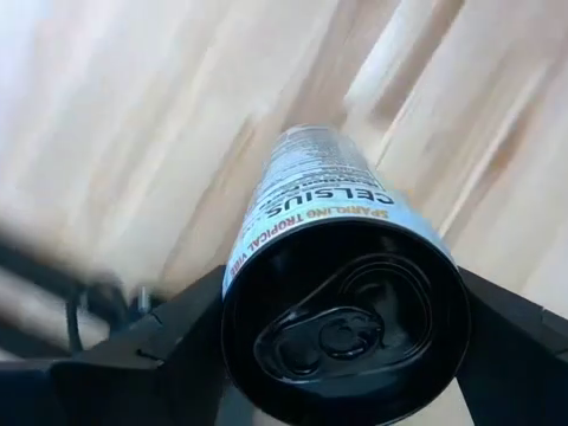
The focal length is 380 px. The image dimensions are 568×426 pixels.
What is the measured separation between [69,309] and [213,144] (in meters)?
0.16

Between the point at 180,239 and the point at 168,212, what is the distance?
2.3 cm

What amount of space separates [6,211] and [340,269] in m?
0.30

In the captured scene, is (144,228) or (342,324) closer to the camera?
(342,324)

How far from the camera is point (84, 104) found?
0.29 meters

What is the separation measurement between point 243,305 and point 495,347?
5.3 cm

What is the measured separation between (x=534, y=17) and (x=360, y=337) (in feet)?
1.11

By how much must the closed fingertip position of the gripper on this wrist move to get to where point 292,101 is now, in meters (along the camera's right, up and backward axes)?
(-0.008, 0.107, -0.189)

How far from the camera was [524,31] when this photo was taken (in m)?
0.30

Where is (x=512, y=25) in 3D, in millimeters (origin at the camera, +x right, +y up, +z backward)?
(185, 152, -299)

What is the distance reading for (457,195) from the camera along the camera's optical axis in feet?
1.02

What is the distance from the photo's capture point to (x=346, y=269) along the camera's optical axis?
0.09 metres

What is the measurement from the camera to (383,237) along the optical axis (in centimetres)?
8.5

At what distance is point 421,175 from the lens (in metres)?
0.31

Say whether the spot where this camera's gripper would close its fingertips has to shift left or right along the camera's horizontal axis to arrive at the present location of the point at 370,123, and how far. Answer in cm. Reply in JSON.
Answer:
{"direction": "right", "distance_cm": 5.4}

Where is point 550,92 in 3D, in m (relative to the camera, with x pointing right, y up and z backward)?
(0.222, 0.100, -0.307)

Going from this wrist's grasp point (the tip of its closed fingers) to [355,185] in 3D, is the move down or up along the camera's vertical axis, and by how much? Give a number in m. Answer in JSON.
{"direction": "up", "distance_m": 0.027}

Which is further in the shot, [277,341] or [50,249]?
[50,249]

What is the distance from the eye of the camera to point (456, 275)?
0.08 m

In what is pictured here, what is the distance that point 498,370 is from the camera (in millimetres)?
72

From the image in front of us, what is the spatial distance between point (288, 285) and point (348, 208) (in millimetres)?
22

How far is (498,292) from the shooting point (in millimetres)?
82

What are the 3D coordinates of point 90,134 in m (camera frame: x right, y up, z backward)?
(-0.144, 0.059, -0.292)

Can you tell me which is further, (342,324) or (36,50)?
(36,50)

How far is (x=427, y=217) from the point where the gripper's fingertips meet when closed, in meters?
0.23
